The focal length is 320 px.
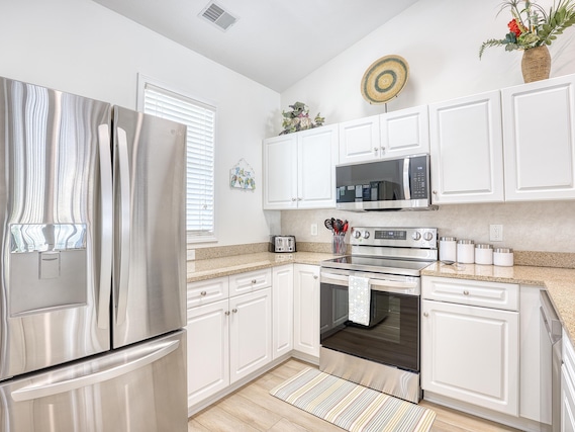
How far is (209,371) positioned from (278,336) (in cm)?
73

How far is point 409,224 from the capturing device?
278 centimetres

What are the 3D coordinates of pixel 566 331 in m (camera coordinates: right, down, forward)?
(0.89, 0.37, 1.03)

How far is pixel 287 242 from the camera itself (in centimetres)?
324

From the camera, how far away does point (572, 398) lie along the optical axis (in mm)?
1010

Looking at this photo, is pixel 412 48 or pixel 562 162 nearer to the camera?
pixel 562 162

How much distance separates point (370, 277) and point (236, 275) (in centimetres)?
96

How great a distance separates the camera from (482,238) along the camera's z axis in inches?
97.2

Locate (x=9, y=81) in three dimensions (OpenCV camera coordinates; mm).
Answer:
(-1036, -501, 1150)

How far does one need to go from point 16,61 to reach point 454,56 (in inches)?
120

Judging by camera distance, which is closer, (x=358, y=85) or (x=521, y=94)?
(x=521, y=94)

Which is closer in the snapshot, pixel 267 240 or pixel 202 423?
pixel 202 423

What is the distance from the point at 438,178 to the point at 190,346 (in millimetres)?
2063

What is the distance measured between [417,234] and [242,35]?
7.27ft

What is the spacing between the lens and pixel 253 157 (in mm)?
3273

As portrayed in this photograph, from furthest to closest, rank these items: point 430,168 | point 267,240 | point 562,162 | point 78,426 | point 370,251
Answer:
1. point 267,240
2. point 370,251
3. point 430,168
4. point 562,162
5. point 78,426

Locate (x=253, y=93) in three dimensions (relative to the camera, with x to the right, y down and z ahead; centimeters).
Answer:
(-36, -127, 328)

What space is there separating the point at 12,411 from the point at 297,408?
158cm

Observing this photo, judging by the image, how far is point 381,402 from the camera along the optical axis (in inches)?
85.5

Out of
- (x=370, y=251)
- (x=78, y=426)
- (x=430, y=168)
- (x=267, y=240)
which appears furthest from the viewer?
(x=267, y=240)

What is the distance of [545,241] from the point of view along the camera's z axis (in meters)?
2.27

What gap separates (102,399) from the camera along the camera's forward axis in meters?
1.33

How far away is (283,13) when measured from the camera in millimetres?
2508
